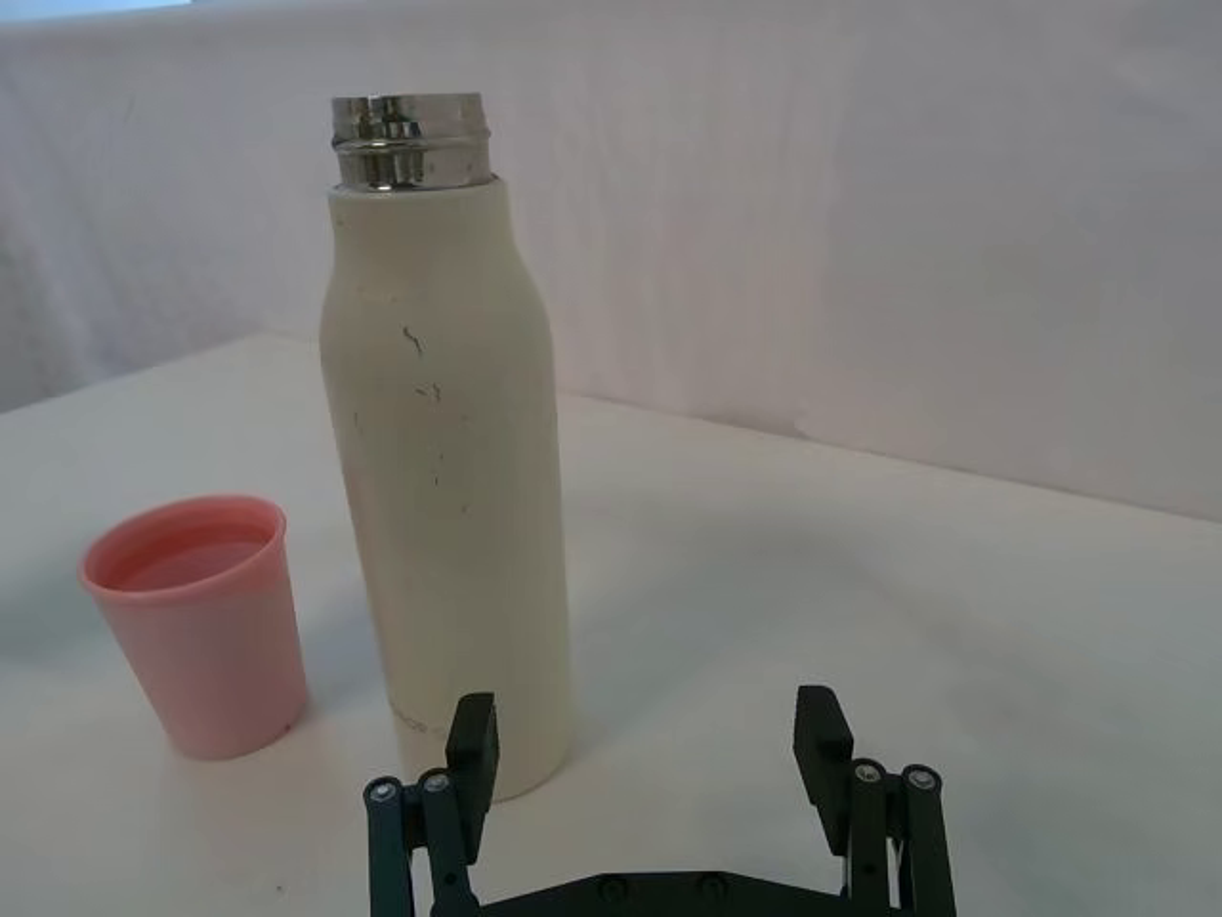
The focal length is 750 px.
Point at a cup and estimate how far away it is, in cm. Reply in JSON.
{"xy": [226, 583], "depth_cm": 25.1}
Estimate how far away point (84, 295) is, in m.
0.900
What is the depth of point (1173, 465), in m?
0.415
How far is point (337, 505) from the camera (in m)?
0.465
